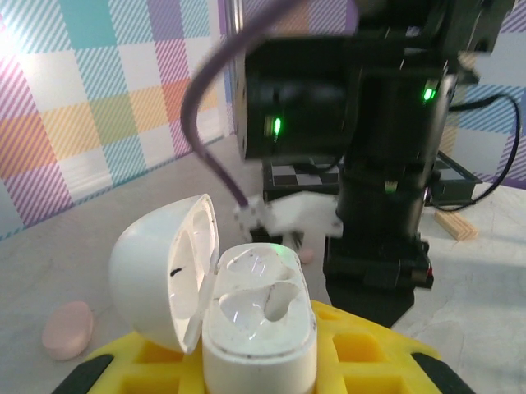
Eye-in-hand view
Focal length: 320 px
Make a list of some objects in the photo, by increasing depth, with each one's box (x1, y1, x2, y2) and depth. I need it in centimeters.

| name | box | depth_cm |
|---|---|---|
| pink oval object | [42, 301, 94, 360] | 31.6 |
| wooden block | [434, 211, 478, 241] | 46.3 |

